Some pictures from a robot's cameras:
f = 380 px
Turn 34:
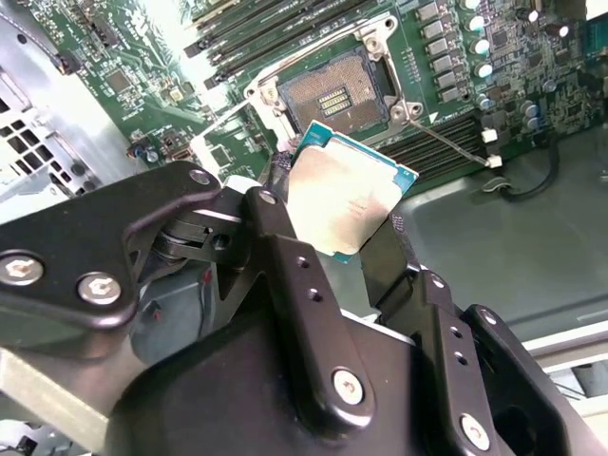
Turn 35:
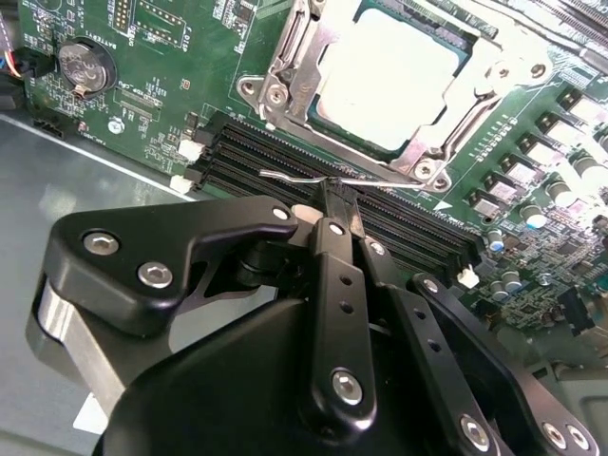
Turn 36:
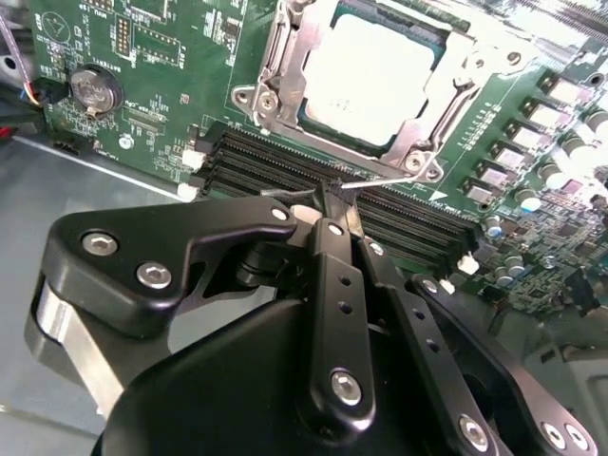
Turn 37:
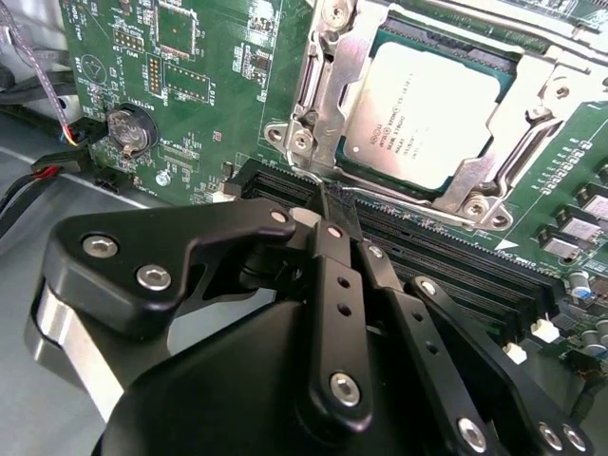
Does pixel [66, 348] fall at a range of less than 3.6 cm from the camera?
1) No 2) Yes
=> 1) No
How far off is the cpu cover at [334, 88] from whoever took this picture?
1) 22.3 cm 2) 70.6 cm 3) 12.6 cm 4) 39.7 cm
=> 3) 12.6 cm
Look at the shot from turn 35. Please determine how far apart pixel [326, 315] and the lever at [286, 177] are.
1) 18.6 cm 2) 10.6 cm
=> 2) 10.6 cm
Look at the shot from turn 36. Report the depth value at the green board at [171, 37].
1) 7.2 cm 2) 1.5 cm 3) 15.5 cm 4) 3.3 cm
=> 3) 15.5 cm
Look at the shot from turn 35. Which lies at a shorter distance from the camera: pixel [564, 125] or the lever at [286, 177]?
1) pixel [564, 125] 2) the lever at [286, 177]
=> 1) pixel [564, 125]
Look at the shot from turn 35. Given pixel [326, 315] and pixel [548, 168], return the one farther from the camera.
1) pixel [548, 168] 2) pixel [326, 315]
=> 1) pixel [548, 168]
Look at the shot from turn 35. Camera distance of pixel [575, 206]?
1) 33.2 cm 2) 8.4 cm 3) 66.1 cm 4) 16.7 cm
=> 4) 16.7 cm
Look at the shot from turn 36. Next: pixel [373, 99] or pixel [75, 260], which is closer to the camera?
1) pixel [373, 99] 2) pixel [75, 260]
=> 2) pixel [75, 260]
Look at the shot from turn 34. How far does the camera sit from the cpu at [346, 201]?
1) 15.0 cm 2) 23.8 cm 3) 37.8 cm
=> 1) 15.0 cm
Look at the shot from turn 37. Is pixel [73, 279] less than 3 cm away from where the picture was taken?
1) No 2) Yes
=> 1) No
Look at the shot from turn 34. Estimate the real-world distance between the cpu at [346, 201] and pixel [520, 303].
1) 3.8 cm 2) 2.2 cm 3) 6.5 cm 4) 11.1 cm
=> 4) 11.1 cm
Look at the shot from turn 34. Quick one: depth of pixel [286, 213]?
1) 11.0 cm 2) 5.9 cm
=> 1) 11.0 cm
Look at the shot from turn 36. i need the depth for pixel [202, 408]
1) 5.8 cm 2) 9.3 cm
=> 1) 5.8 cm
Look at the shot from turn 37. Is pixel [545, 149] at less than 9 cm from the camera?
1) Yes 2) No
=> 2) No
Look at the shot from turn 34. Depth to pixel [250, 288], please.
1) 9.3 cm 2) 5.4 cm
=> 1) 9.3 cm
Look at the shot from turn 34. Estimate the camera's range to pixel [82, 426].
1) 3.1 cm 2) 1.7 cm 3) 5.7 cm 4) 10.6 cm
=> 3) 5.7 cm
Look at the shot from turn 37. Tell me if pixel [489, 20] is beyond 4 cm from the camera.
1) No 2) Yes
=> 2) Yes
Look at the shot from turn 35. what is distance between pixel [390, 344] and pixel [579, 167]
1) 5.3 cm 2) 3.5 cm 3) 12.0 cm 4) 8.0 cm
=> 3) 12.0 cm
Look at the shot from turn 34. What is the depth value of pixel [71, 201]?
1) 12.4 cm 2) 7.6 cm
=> 2) 7.6 cm
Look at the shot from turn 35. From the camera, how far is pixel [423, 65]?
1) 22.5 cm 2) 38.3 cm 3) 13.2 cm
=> 3) 13.2 cm
